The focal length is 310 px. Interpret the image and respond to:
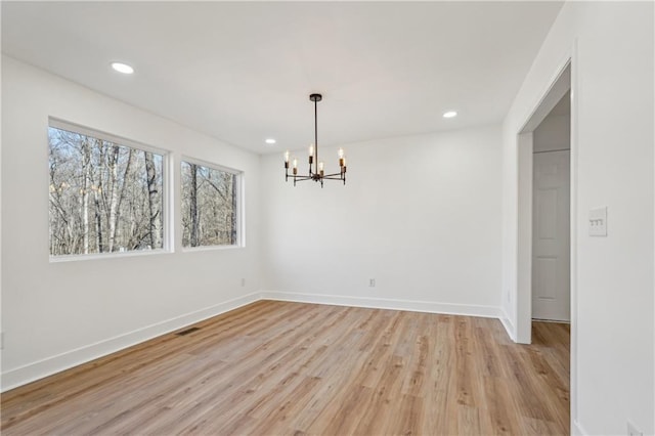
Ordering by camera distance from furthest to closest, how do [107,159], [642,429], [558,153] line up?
1. [558,153]
2. [107,159]
3. [642,429]

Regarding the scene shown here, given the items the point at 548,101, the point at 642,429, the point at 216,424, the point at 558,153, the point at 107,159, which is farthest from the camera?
the point at 558,153

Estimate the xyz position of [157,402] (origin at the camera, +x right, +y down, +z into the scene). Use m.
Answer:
(-1.19, 1.29, 2.16)

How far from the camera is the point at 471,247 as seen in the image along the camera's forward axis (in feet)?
13.9

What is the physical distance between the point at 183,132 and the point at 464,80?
3.31 m

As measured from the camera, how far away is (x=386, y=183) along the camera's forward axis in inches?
184

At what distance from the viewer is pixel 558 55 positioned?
77.1 inches

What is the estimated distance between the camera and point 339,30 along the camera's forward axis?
6.81ft

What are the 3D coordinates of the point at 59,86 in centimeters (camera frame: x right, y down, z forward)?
(-234, -115, 270)

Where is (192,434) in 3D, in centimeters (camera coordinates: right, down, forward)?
(-79, 128, 182)

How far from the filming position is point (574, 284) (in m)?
1.69

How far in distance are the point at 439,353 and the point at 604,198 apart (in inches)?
83.5

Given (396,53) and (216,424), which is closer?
(216,424)

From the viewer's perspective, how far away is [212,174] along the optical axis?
15.2 ft

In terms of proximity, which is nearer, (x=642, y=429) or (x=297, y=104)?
(x=642, y=429)

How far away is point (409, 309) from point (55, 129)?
4.57 metres

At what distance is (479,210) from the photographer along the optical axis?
4207 millimetres

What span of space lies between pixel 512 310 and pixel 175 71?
411 centimetres

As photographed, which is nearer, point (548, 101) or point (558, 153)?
point (548, 101)

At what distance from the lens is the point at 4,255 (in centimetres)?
233

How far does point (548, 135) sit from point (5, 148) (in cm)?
559

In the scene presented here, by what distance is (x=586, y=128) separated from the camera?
5.09 ft

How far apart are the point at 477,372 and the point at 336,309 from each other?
2.36m
